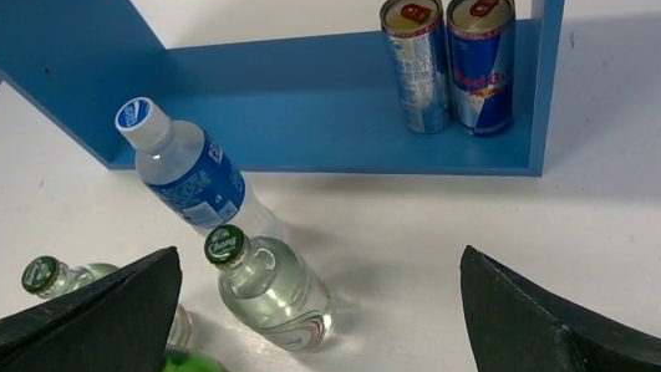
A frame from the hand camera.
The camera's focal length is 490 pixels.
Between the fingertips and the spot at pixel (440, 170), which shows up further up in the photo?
the spot at pixel (440, 170)

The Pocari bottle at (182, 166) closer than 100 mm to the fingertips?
nope

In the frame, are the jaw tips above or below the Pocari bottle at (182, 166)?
below

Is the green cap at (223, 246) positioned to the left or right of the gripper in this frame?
left

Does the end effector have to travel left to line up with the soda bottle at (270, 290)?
yep

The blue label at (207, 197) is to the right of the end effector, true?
nope

